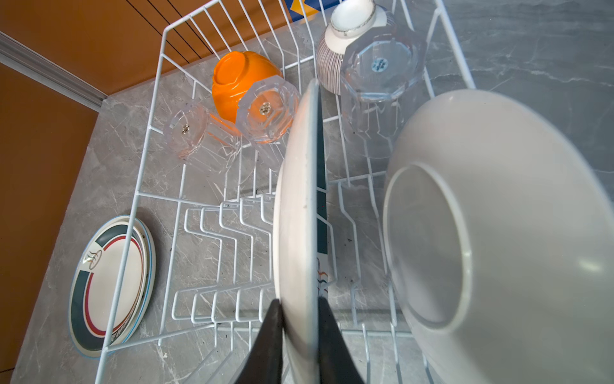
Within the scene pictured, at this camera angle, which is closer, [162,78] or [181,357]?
[181,357]

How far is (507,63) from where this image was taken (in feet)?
0.798

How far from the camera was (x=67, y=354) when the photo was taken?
0.378 m

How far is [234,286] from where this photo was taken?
11.39 inches

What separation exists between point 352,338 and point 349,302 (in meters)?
0.032

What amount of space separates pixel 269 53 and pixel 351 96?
28.6cm

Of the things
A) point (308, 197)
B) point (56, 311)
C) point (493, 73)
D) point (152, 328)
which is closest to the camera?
point (308, 197)

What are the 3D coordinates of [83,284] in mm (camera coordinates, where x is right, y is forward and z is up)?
(-384, 381, -164)

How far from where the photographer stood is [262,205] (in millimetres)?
299

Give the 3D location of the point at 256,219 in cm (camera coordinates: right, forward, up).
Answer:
(-6.2, 30.8, -4.5)

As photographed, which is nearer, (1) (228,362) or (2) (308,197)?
(2) (308,197)

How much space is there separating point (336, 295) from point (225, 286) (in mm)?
153

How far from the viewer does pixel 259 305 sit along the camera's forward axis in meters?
0.270

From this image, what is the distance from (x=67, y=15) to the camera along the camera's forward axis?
1.395 ft

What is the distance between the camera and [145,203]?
16.15 inches

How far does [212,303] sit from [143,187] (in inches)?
10.77

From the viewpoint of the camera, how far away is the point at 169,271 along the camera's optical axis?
328 mm
